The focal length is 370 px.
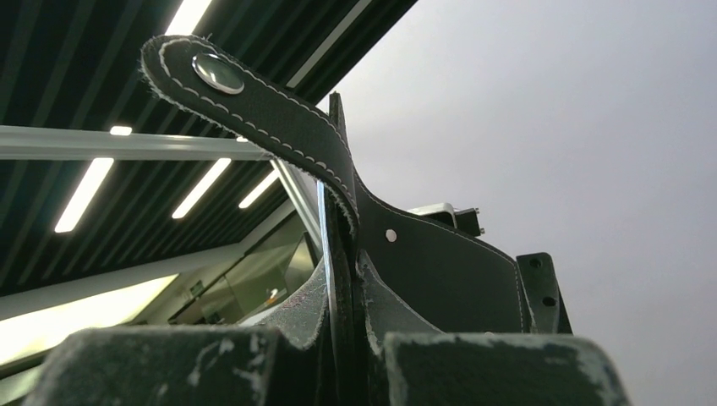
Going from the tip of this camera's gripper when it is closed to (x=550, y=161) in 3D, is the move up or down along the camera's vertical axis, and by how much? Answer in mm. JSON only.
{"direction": "up", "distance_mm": 87}

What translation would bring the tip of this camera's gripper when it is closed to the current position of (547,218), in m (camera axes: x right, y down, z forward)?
(0.294, 0.000, 0.409)

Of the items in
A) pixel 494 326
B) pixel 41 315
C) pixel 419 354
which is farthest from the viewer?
pixel 41 315

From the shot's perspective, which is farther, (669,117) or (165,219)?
(165,219)

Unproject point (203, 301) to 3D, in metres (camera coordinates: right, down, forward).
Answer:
(-2.006, 1.239, 4.697)

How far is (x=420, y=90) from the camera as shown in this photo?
653 millimetres

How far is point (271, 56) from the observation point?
2180 mm

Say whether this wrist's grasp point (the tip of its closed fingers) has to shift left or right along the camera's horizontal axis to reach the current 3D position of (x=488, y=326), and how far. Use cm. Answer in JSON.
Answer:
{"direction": "right", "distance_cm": 6.3}

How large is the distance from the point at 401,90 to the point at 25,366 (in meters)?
4.74

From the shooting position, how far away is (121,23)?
1.62 m

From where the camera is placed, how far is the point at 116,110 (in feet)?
6.55

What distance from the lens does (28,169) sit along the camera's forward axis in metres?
2.07

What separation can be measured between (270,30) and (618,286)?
2.03 meters

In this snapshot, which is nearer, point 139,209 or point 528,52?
point 528,52

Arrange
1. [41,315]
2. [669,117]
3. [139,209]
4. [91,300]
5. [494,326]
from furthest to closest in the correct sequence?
1. [91,300]
2. [41,315]
3. [139,209]
4. [669,117]
5. [494,326]

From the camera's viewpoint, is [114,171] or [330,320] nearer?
[330,320]

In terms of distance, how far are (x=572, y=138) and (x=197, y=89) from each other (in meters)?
0.57

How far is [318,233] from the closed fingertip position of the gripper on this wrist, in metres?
0.62

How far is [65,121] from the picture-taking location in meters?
1.89

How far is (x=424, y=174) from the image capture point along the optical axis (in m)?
0.66

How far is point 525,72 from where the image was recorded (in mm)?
557

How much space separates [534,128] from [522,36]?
141mm

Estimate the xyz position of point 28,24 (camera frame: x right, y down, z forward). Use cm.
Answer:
(-132.8, -72.8, 145.6)

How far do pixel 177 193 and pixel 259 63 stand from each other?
149.6 cm

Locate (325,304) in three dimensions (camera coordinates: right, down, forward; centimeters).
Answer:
(-0.8, 2.4, 8.9)

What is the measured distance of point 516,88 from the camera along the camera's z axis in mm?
566

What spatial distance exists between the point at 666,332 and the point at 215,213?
3842mm
